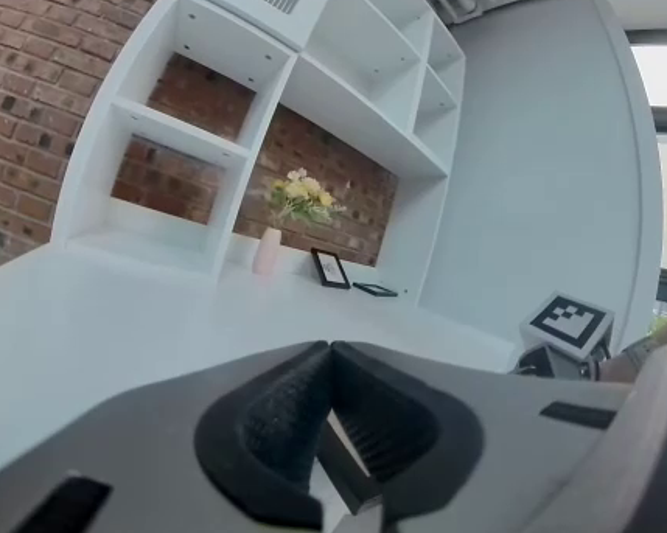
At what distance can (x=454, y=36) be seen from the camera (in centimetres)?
106.0

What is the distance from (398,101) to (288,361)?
2.698ft

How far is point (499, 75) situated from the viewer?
86.7 centimetres

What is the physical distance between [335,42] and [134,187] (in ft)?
2.60

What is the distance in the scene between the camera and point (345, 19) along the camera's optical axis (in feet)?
1.54

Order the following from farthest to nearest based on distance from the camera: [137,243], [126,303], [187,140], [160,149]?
[160,149]
[137,243]
[187,140]
[126,303]

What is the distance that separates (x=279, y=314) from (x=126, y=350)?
0.793ft

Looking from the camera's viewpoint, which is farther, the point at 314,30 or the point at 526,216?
the point at 526,216

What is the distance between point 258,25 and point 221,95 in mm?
312

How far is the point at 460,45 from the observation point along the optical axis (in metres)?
1.03

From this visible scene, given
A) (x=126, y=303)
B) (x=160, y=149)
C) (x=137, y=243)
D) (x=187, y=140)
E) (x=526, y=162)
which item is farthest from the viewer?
(x=526, y=162)

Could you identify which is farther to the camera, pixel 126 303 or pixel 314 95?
pixel 314 95

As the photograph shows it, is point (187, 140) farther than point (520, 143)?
No

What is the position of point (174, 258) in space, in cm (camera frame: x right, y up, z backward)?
(-32.1, 0.6, -42.6)

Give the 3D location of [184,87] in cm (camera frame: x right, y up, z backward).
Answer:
(-42.6, 48.4, -46.8)

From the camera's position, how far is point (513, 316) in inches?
32.49

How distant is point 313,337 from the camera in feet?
1.15

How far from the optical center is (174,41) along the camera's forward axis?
1.052 feet

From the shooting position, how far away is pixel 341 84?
0.44m

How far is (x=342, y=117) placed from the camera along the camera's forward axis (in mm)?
590

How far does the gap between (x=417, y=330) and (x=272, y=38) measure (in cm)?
71.9

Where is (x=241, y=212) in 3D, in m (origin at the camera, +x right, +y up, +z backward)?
(-0.287, 0.164, -0.687)

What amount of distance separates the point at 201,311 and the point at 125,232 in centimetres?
35.7
